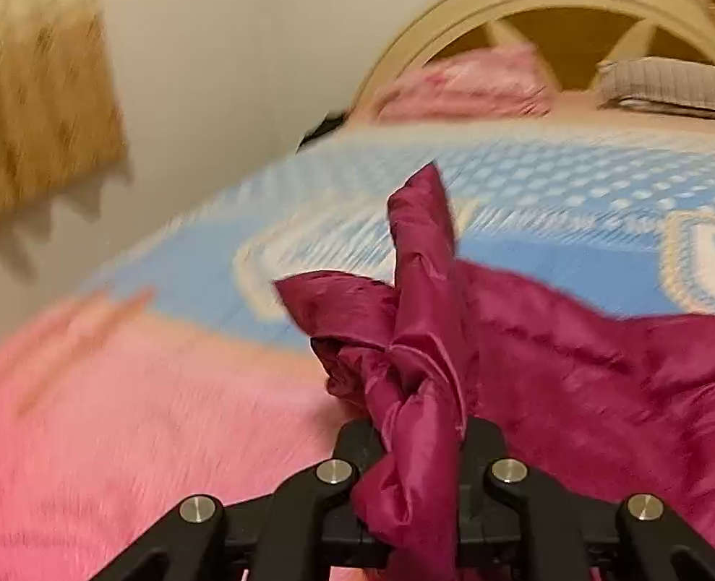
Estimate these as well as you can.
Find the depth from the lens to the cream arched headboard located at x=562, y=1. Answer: The cream arched headboard located at x=562, y=1 sits about 1218 millimetres away.
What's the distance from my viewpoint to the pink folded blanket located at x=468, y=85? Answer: Somewhere near 1190 millimetres.
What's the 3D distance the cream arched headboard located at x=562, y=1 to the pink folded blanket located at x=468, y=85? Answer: I'd say 571 millimetres.
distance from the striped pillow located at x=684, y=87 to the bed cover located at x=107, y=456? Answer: The distance is about 1529 millimetres.
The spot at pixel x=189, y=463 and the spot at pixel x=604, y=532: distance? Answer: Around 303 millimetres, point to point.
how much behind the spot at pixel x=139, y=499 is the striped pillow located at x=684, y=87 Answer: By about 692 millimetres.
